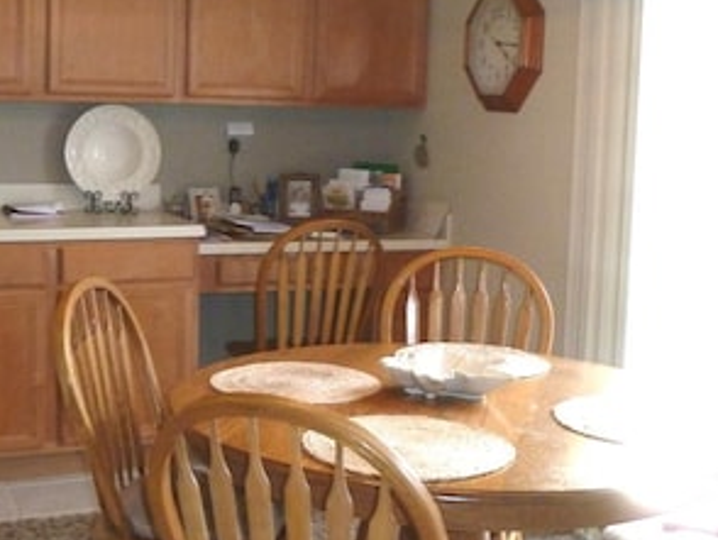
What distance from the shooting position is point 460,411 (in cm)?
229

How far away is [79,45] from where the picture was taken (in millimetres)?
3967

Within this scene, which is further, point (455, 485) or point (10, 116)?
point (10, 116)

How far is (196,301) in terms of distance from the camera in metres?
4.03

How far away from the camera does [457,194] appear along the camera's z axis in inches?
170

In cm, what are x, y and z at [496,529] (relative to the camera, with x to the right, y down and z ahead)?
(22, 41, 184)

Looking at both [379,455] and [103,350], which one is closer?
[379,455]

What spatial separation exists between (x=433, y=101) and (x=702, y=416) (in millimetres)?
2425

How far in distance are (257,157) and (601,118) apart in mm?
1741

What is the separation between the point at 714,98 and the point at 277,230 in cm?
166

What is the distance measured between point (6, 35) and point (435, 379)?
2.33 m

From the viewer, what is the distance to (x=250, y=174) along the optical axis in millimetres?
4693

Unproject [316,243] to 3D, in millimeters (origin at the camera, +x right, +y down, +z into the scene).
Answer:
(-144, -92, 3771)

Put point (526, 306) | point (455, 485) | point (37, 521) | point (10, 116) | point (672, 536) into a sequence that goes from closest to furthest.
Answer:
point (455, 485), point (672, 536), point (526, 306), point (37, 521), point (10, 116)

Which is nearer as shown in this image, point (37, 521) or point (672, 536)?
point (672, 536)

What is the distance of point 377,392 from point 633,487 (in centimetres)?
64

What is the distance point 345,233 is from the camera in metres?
3.97

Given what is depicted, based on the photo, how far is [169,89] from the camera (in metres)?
4.14

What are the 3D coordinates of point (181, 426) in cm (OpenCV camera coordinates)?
(-26, 23, 167)

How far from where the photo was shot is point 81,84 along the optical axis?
4.00 m

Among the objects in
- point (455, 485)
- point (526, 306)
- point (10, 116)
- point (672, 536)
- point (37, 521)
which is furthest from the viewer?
point (10, 116)

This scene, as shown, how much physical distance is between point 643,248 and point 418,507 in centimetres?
197

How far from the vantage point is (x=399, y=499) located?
63.4 inches
